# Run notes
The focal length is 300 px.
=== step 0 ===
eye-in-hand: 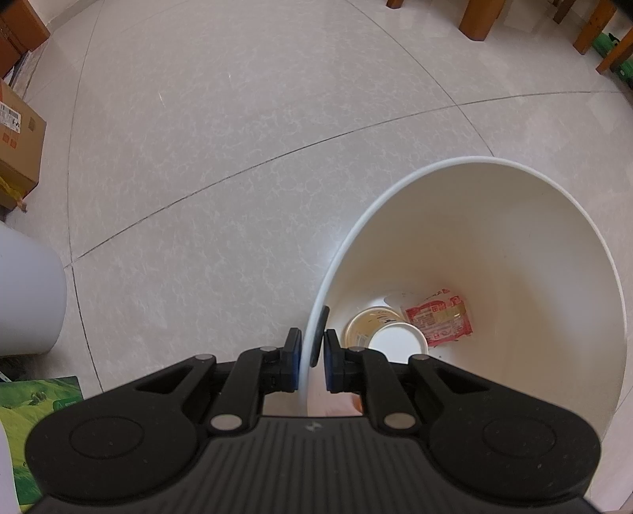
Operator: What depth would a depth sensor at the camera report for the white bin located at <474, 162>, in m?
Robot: 0.140 m
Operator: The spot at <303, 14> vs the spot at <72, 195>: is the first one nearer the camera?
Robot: nope
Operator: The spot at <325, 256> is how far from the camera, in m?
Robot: 0.410 m
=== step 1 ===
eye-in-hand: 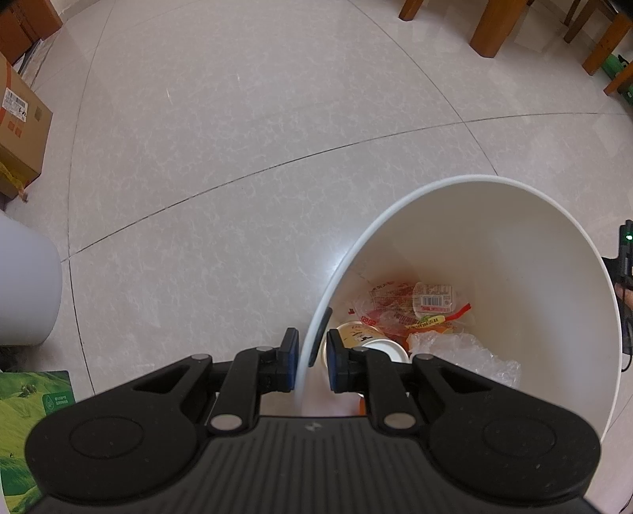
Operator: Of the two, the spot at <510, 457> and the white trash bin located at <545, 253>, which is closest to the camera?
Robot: the spot at <510, 457>
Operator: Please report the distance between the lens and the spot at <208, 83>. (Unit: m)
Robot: 0.482 m
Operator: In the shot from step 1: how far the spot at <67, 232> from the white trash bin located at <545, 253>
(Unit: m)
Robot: 0.660 m
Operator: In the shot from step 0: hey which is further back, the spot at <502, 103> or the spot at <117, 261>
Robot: the spot at <502, 103>
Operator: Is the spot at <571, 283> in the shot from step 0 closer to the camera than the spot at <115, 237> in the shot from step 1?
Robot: yep
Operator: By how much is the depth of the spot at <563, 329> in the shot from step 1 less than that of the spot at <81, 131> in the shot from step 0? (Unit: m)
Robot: 0.280 m
